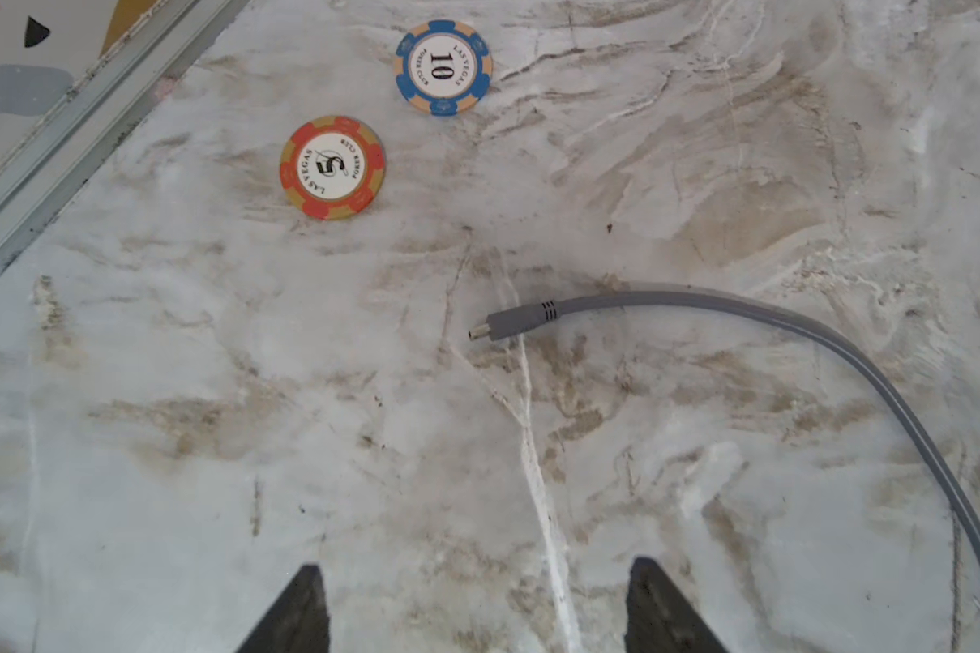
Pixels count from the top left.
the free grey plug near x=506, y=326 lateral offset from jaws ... 0.5 inches right
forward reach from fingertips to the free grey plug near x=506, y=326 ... 4.3 inches
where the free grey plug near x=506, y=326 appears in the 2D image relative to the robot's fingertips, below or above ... above
